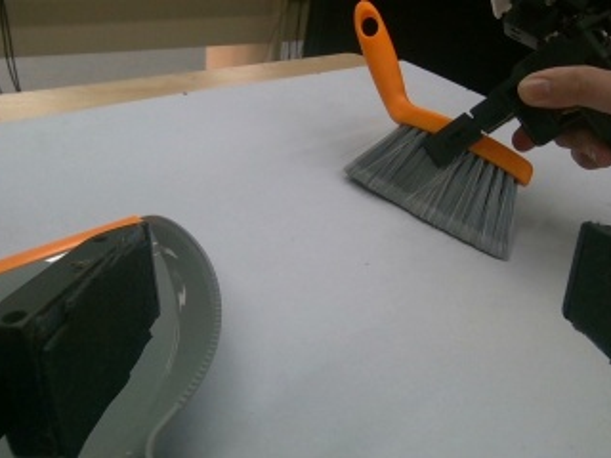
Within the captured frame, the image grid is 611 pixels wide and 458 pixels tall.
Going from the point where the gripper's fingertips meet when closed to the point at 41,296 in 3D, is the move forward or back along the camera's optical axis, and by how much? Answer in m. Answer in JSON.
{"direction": "back", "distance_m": 0.048}

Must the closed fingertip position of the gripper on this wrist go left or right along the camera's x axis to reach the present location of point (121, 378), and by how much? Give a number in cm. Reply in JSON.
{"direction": "left", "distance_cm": 4.7}

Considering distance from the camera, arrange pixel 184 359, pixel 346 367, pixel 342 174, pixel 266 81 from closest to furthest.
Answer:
pixel 184 359 < pixel 346 367 < pixel 342 174 < pixel 266 81

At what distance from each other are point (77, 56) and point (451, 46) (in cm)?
117.8

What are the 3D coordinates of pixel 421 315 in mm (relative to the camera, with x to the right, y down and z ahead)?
(69, 52, 244)

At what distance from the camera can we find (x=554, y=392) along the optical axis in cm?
21.4

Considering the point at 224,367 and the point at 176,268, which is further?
the point at 176,268

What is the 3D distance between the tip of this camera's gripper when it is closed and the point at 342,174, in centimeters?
25.3

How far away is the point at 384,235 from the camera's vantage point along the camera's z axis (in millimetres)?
299

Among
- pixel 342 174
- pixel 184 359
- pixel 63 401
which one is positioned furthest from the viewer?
pixel 342 174

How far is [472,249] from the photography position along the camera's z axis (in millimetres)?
303

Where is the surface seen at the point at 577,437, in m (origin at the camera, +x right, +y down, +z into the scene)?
(0.132, 0.101, 0.195)

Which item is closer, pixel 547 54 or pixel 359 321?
pixel 359 321

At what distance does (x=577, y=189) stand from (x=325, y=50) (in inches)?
49.54

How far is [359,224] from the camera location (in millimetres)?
306

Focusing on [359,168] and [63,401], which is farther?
[359,168]

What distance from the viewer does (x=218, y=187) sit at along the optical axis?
0.316m

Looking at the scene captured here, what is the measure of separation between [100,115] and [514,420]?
1.282ft

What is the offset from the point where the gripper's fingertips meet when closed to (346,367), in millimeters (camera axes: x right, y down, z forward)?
(8, 68, 98)

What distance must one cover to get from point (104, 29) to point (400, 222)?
1.459m

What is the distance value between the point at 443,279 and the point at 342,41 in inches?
51.37

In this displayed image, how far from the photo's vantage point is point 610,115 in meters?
0.251

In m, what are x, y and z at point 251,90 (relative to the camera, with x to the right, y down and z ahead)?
(-0.062, -0.159, 0.478)

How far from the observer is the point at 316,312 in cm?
23.5

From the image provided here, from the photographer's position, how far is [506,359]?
0.227 m

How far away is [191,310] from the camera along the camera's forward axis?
208mm

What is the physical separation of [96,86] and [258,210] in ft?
0.909
